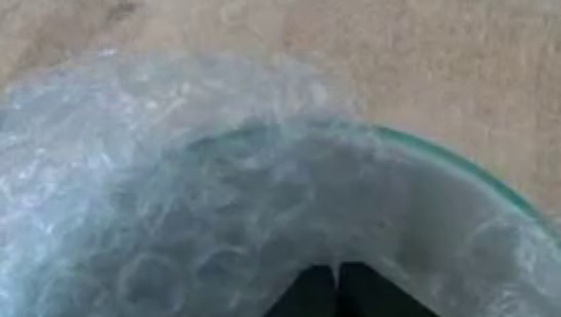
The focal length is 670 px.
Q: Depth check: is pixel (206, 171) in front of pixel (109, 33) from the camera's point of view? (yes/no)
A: Yes.
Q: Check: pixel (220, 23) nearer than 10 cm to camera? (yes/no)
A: No.
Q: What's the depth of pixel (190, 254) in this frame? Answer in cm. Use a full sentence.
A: From the lens, pixel (190, 254) is about 11.9 cm away.
